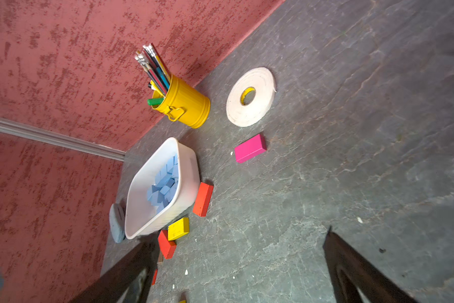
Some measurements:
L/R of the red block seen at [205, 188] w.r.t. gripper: left
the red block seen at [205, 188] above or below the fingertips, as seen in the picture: above
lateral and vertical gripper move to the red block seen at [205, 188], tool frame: left by 3 in, down by 6 in
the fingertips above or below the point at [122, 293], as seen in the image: above
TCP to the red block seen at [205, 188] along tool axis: 9 in
